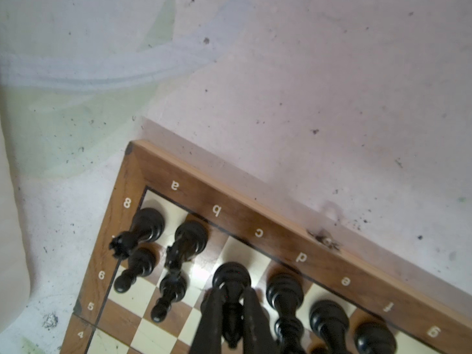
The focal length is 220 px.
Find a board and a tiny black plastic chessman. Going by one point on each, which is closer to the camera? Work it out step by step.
Board: at (112, 329), depth ≈ 14.5 cm
Tiny black plastic chessman: at (327, 315), depth ≈ 11.1 cm
Compare the depths: 11.1 < 14.5
Closer: tiny black plastic chessman
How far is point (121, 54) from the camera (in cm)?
12.2
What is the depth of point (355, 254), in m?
0.125
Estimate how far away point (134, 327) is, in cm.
14.1
